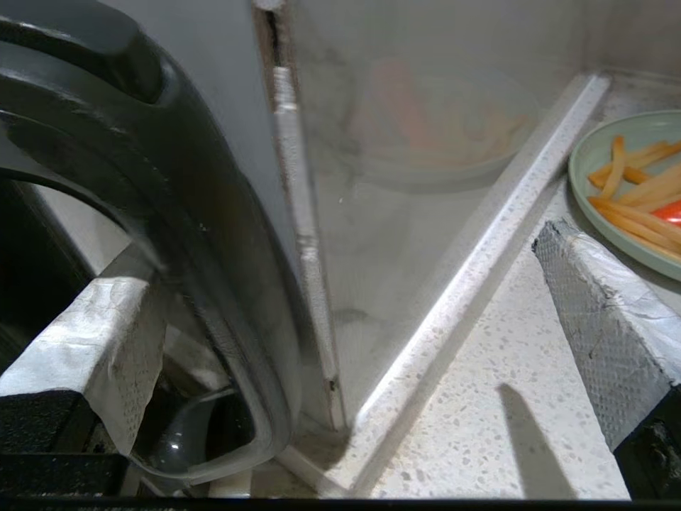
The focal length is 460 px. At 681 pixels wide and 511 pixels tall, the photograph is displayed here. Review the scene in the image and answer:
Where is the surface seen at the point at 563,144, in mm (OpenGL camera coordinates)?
(166, 83, -351)

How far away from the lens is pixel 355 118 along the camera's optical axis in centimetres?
11.6

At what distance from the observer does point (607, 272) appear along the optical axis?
0.336ft

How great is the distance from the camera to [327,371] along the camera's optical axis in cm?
16.3

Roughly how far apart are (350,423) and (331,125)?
0.464 ft

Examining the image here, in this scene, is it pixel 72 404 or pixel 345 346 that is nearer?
pixel 72 404

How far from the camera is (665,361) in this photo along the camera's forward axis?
0.081 m

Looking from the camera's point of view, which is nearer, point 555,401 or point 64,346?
point 64,346

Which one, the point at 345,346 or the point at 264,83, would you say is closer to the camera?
the point at 264,83

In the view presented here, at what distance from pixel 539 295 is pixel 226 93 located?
26.6 centimetres

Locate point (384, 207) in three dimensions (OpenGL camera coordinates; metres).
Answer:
(0.014, 0.015, -0.151)

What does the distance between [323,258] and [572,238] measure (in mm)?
62

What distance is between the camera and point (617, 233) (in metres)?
0.305

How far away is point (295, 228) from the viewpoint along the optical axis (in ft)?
0.377

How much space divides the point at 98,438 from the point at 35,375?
0.050 feet

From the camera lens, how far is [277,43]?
86 mm

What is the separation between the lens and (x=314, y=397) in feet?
0.586
